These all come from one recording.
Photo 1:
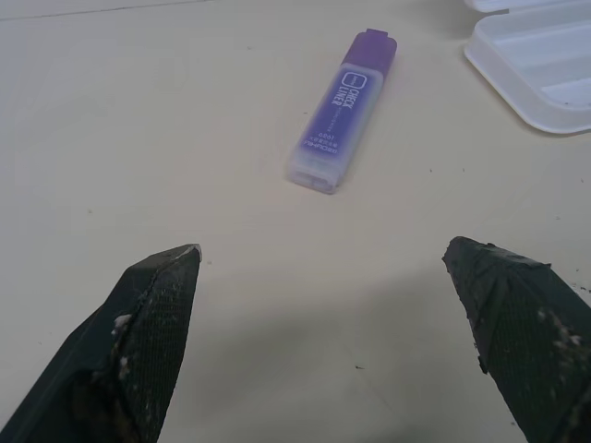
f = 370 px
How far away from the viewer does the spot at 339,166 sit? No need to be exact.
16 cm
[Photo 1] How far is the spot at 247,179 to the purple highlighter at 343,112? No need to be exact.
6 cm
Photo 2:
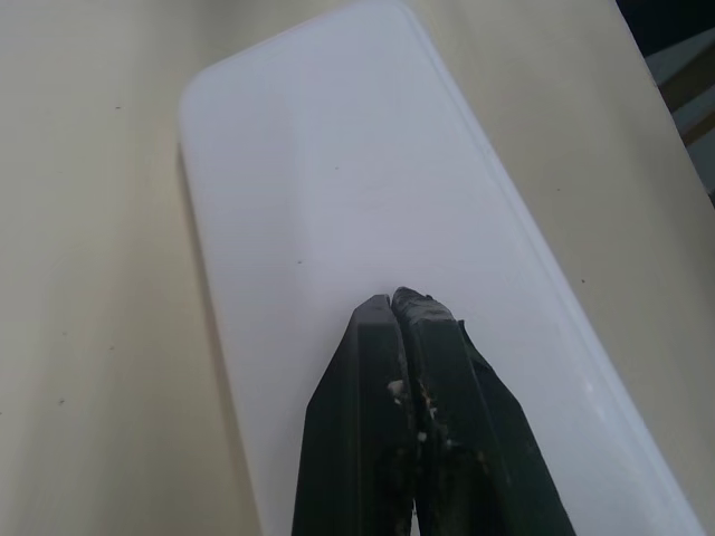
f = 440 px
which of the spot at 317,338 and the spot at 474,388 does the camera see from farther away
the spot at 317,338
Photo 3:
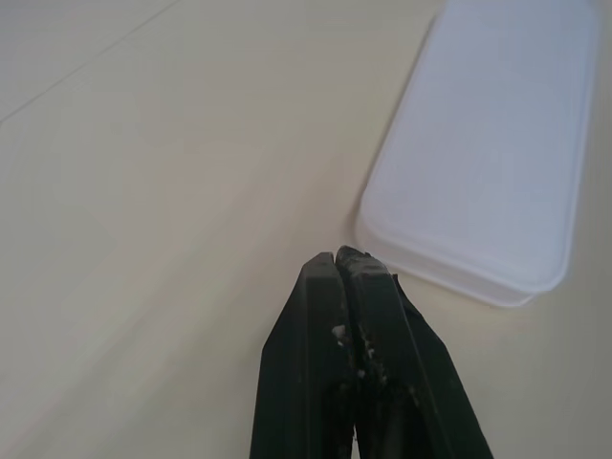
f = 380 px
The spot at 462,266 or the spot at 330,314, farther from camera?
the spot at 462,266
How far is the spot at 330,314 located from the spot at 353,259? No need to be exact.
2 cm
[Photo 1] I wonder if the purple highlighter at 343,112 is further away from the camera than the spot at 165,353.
yep
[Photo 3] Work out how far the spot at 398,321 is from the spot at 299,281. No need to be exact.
2 cm
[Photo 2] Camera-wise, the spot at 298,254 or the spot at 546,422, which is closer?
the spot at 546,422
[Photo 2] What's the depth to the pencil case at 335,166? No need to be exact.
11 cm
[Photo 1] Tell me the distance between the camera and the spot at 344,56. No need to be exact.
23 cm
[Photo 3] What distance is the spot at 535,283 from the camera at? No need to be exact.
16 cm
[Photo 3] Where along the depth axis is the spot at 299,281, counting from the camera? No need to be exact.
8 cm
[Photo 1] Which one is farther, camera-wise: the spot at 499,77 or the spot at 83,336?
the spot at 499,77
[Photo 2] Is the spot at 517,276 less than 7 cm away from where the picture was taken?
nope
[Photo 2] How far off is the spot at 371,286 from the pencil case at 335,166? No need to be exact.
3 cm
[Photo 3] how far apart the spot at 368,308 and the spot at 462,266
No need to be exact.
11 cm
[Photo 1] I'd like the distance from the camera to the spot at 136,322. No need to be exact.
6 cm
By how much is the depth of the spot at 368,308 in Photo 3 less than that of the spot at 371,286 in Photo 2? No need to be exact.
4 cm
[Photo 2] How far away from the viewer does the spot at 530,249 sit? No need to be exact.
10 cm
